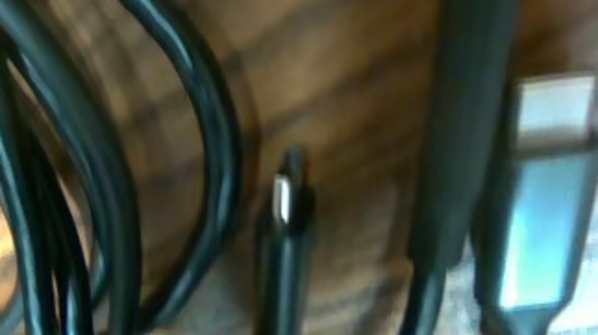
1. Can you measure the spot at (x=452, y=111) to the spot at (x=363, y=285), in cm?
The distance is about 3.4 cm.
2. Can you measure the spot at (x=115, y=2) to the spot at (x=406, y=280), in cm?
The distance is about 5.4 cm.
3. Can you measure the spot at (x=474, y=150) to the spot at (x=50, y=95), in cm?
The distance is about 4.9 cm.
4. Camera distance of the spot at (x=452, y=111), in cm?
Somewhere near 6.4 cm.
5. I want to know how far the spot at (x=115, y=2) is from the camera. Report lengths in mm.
It's roughly 74 mm from the lens.
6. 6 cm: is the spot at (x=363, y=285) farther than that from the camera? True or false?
true
